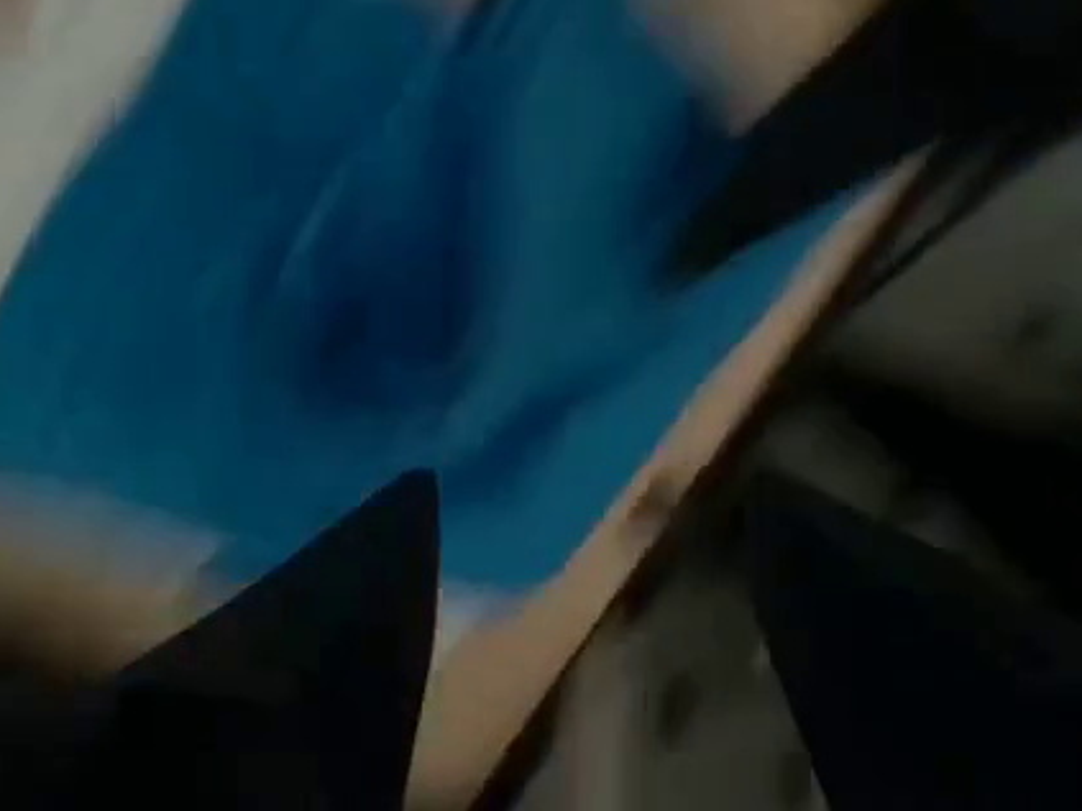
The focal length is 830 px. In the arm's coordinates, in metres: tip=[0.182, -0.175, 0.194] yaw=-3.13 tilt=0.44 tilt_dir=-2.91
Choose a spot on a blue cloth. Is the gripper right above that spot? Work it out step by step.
Blue cloth: at (295, 277)
Where the gripper would land: (324, 285)
Offset right in the image ≈ -0.010 m
Offset up in the image ≈ 0.003 m
Image right, in the arm's axes = (cos(yaw), sin(yaw)) = (cos(-3.13), sin(-3.13)) = (-1.000, -0.012)
Image up, in the arm's axes = (-sin(yaw), cos(yaw)) = (0.012, -1.000)
Move = offset right * image right + offset up * image up = -0.010 * (-1.000, -0.012) + 0.003 * (0.012, -1.000) = (0.010, -0.003) m
New position = tip + move = (0.182, -0.175) + (0.010, -0.003) = (0.192, -0.178) m
Length of the move = sqrt(0.010^2 + (-0.003)^2) = 0.010 m
Lined up (within 0.02 m)? 0.010 < 0.02, so yes
